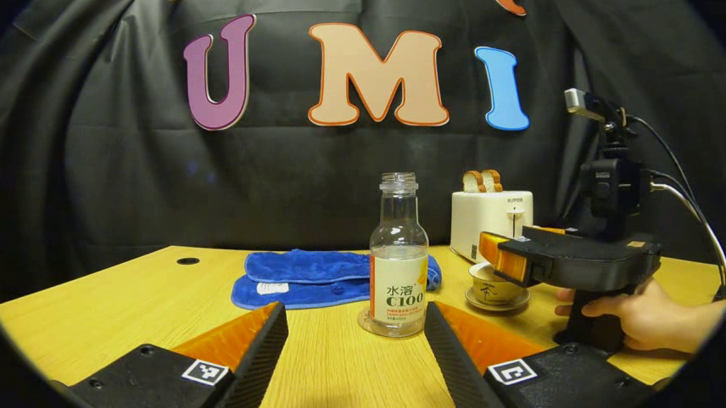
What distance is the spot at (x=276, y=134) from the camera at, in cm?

62.3

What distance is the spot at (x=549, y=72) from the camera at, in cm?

67.0

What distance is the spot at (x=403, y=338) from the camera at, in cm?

28.7

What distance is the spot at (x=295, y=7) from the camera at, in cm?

55.8

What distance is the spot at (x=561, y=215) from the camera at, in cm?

67.4

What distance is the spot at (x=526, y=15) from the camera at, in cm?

63.7

